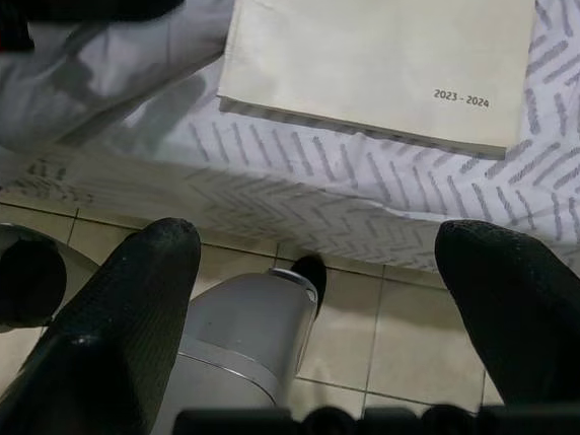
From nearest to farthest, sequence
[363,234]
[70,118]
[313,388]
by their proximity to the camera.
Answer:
[70,118], [363,234], [313,388]

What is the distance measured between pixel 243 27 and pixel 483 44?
0.534ft

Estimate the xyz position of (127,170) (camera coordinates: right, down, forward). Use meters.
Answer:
(-0.129, -0.037, 0.323)

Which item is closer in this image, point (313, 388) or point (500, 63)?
point (500, 63)

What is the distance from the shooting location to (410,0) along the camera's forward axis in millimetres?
273

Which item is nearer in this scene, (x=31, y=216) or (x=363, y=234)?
(x=363, y=234)

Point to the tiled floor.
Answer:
[416,341]

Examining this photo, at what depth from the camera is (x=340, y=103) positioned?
272 millimetres

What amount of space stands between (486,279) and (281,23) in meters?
0.24

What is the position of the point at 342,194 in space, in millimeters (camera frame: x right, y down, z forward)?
(38, -17, 291)

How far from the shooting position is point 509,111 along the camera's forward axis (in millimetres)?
268

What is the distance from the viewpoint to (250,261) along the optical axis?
712mm

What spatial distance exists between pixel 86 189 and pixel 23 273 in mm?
94

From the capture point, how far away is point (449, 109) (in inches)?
10.63

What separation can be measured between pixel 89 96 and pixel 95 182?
0.13 m

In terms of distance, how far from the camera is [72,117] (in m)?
0.26

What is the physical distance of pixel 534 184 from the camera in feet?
0.90

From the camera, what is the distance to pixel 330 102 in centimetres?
27.2
